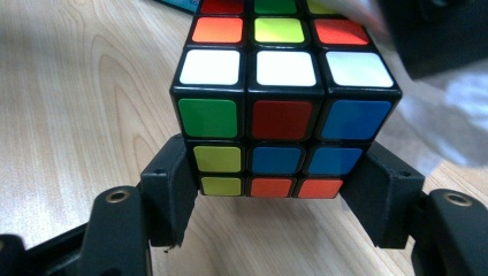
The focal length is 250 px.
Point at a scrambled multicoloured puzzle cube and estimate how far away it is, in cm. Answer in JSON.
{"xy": [287, 93], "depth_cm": 5.7}
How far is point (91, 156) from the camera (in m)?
0.15
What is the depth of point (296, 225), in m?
0.15
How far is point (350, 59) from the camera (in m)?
0.06
